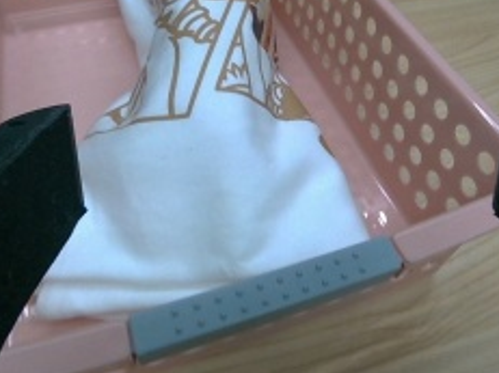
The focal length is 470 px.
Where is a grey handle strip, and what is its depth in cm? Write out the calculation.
Position in the image: (169, 328)
Edges: (132, 340), (400, 256)
Apparent size = √((400 − 132)² + (340 − 256)²) = 281 px
Real size ≈ 7.8 cm
Distance from the camera = focal length × real size / apparent size = 470 × 7.8 / 281 = 13.0 cm
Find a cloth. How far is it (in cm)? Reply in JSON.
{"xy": [221, 203], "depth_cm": 18.2}
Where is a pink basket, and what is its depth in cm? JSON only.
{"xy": [20, 37], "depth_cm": 32.5}
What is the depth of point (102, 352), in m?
0.120
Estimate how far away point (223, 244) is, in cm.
17.7
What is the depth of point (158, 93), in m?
0.199
